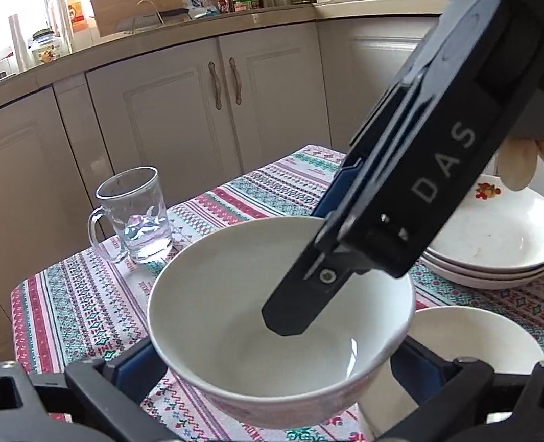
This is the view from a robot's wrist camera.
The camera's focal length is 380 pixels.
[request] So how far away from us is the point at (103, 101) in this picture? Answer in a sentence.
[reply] The depth of the point at (103, 101) is 87.0cm.
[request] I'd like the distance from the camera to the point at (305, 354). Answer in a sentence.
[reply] Judging by eye, the point at (305, 354) is 16.4cm from the camera.
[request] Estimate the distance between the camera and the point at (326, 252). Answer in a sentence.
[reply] From where the picture was taken, the point at (326, 252) is about 10.3cm away.
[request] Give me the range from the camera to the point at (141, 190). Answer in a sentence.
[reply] The distance from the camera to the point at (141, 190) is 40.4cm.
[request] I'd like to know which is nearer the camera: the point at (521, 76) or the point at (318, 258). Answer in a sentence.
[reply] In the comparison between the point at (521, 76) and the point at (318, 258), the closer to the camera is the point at (521, 76).
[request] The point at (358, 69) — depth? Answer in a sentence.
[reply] In camera coordinates, the point at (358, 69) has a depth of 111.1cm.
